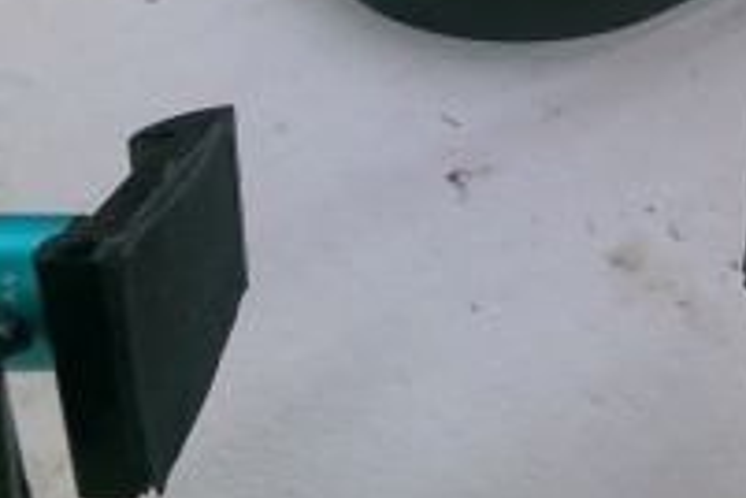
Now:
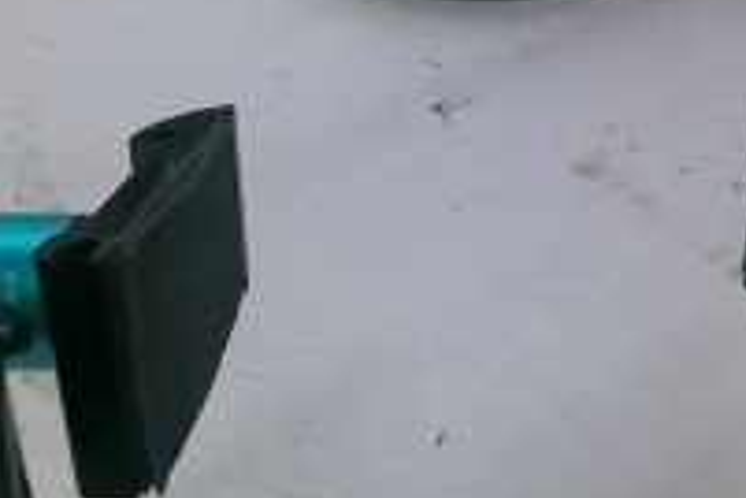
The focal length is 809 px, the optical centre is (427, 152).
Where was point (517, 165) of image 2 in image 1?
[543, 253]
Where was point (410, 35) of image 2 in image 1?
[422, 83]
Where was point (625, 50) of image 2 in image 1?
[663, 108]
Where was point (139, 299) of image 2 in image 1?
on the gripper
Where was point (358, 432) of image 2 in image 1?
out of view
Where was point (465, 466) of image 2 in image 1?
out of view
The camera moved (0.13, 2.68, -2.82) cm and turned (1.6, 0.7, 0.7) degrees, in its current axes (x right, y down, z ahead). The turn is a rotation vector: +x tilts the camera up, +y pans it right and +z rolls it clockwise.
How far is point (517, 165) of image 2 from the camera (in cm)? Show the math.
In image 1: (543, 253)
Lens distortion: small
With the camera's turn undone = (543, 253) rotated by (-1.6, -0.7, -0.7) degrees = (535, 274)
Disparity in y = 274 - 165 = 109 px
Pixels from centre = 274 - 152 = 122 px
Depth = (focal length · move down - pixels from centre · move ahead) / disparity = (809 · 2.68 - 122 · (-2.82)) / 109 = (2168.12 - (-344.04)) / 109 = 2512.16 / 109 = 23.0 cm
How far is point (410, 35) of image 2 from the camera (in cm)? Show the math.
In image 1: (422, 83)
Lens distortion: small
With the camera's turn undone = (422, 83) rotated by (-1.6, -0.7, -0.7) degrees = (411, 106)
Disparity in y = 106 - 35 = 71 px
Pixels from centre = 106 - 152 = -46 px
Depth = (focal length · move down - pixels from centre · move ahead) / disparity = (809 · 2.68 - (-46) · (-2.82)) / 71 = (2168.12 - 129.72) / 71 = 2038.4 / 71 = 28.7 cm
